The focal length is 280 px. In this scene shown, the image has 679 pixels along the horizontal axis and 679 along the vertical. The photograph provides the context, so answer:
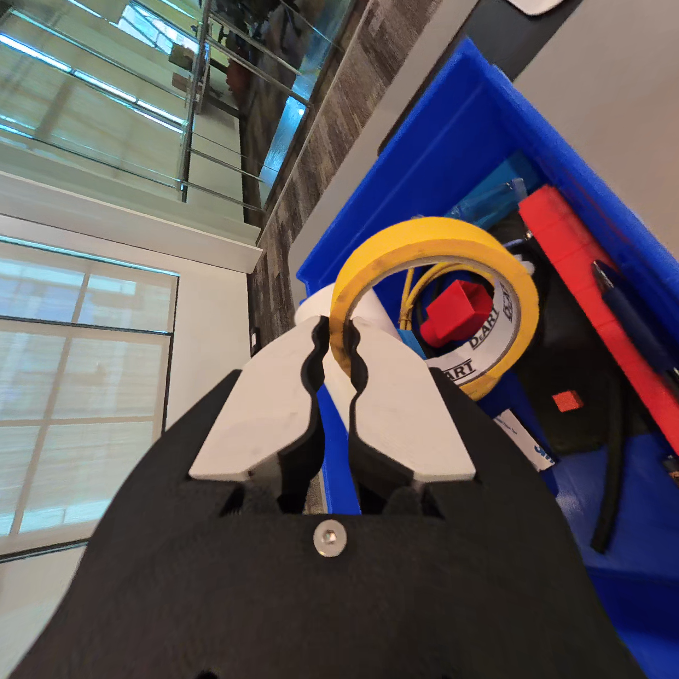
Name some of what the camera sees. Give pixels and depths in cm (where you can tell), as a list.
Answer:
- blue pen (635, 323): 12.2 cm
- red block (455, 312): 21.7 cm
- yellow cable (415, 294)
- white roll (316, 305): 21.0 cm
- yellow tape roll (441, 235): 10.9 cm
- long red bar (587, 272): 14.3 cm

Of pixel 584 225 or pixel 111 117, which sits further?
pixel 111 117

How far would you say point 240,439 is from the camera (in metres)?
0.07

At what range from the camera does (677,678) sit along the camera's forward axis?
10.0 centimetres

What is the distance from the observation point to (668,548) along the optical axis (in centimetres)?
14.1

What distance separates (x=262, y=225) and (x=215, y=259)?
0.67m

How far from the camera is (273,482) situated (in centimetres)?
6.6

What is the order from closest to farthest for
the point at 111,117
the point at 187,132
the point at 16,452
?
the point at 16,452 < the point at 187,132 < the point at 111,117

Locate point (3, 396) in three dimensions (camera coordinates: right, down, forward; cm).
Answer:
(-223.3, 37.9, 189.0)

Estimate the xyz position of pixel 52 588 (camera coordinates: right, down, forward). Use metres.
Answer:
(-1.633, 1.414, 1.619)

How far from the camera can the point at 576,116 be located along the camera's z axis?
197 mm

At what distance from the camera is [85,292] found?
96.85 inches

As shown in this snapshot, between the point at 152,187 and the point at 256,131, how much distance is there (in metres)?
1.70

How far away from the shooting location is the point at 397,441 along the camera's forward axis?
0.07 metres

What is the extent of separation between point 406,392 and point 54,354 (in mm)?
2990

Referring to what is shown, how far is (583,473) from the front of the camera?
0.17 meters

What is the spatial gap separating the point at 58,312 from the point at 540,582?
3.21m
